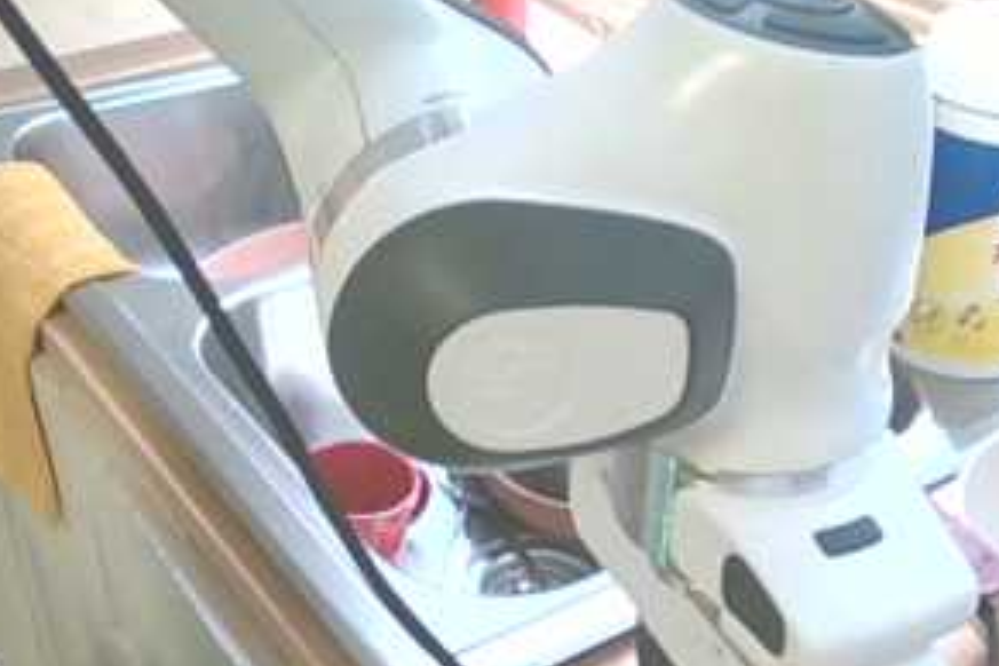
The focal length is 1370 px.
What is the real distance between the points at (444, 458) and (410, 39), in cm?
14.0
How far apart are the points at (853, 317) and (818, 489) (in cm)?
5.9
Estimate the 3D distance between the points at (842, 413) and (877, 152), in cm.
8.3
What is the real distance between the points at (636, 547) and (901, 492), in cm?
12.2
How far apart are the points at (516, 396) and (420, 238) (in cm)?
4.9
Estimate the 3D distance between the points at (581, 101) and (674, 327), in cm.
6.4
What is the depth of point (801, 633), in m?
0.39
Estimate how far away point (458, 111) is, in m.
0.38
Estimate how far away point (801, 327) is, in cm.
37.9
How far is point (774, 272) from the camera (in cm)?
37.0
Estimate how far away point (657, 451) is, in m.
0.42
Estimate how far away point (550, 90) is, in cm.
36.6
